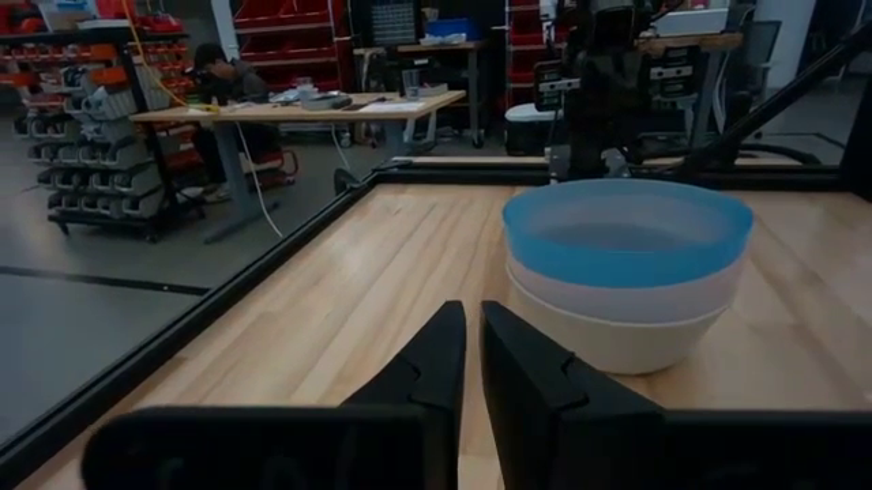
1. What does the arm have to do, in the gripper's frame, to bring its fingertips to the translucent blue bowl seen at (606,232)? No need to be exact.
Right: 140 mm, down: 66 mm and forward: 284 mm.
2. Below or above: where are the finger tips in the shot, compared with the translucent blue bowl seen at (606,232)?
Below.
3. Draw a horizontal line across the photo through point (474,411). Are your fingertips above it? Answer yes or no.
Yes.
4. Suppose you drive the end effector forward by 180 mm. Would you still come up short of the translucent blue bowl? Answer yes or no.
Yes.
